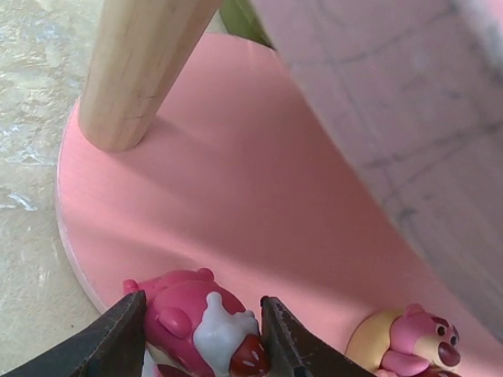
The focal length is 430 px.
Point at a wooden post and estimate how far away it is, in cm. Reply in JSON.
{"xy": [156, 15], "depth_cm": 11.9}
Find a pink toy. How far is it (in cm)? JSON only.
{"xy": [202, 334], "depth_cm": 12.6}
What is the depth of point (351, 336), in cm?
21.6
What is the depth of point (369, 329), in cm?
20.9
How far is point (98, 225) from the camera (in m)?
0.177
